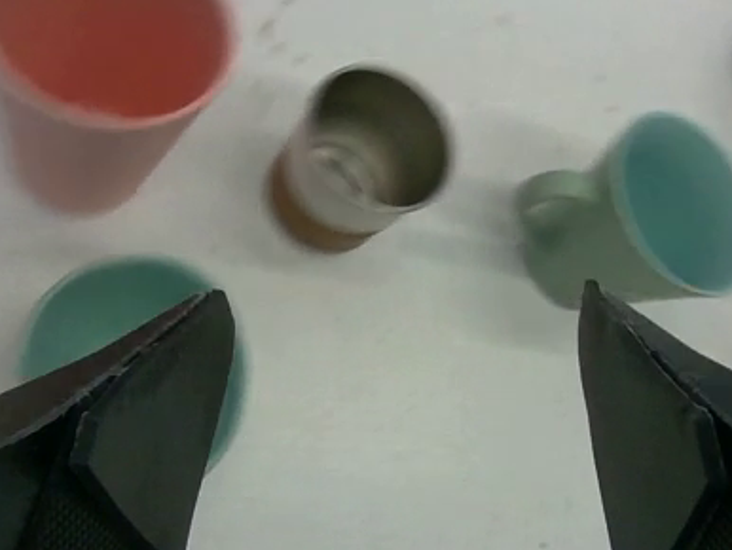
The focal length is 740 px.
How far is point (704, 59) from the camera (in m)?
0.632
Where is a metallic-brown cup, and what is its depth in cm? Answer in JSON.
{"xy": [363, 160], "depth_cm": 38.4}
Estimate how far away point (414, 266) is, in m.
0.428
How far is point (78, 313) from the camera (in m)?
0.287
